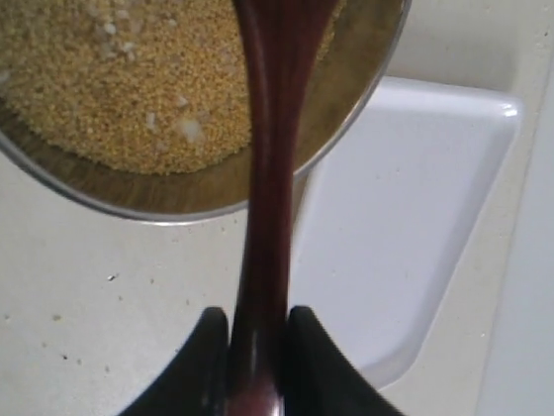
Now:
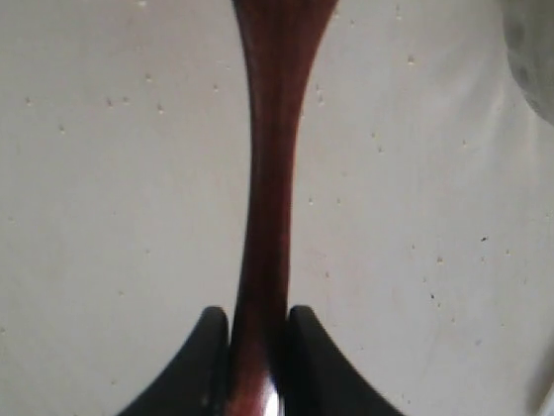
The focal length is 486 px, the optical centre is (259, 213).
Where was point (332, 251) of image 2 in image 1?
out of view
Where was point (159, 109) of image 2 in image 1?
out of view
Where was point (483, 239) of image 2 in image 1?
[112, 277]
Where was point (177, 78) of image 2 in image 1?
out of view
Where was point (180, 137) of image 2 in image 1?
out of view
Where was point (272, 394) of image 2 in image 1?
moved
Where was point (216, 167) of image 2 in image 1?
out of view
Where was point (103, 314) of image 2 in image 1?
out of view
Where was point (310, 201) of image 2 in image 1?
out of view
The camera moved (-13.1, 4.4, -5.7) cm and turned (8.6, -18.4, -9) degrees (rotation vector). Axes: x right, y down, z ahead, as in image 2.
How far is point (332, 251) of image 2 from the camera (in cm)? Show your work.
In image 1: out of view, so can't triangulate
Estimated depth: about 26.3 cm
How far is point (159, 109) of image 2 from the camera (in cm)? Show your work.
In image 1: out of view, so can't triangulate
Estimated depth: about 21.3 cm
